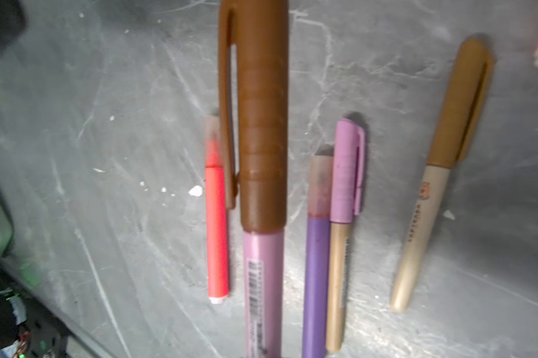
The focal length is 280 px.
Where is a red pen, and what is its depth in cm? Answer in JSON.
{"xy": [216, 234], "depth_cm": 21.3}
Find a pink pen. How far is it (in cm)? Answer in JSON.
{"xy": [261, 277], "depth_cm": 7.8}
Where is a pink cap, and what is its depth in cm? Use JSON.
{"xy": [348, 169], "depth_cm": 16.6}
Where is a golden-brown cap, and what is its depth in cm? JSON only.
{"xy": [460, 104], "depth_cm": 14.1}
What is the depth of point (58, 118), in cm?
31.2
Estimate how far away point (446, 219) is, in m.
0.157
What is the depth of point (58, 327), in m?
0.331
